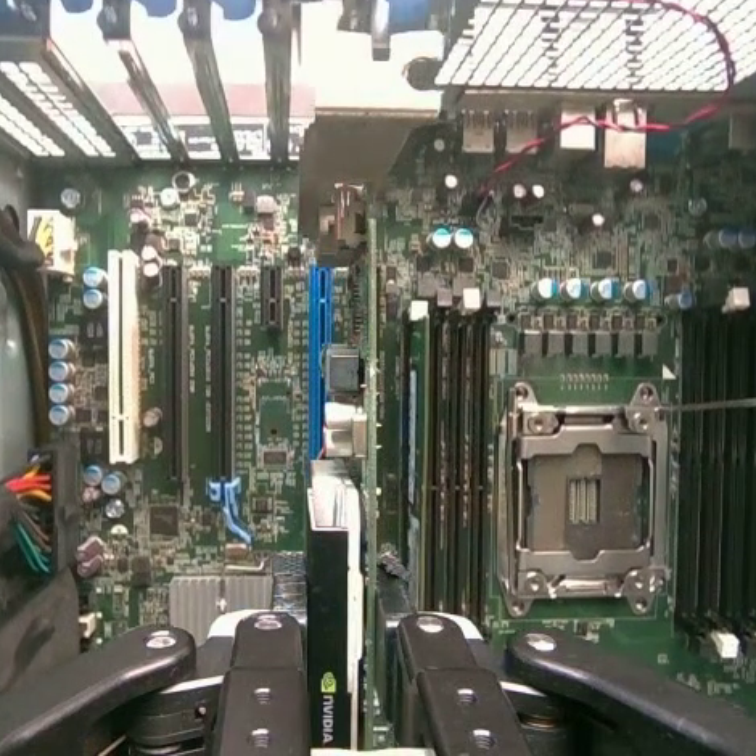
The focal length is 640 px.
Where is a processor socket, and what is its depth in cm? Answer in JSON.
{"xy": [583, 486], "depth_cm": 27.6}
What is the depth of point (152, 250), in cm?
25.8
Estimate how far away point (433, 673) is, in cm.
9.2
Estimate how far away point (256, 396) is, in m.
0.271
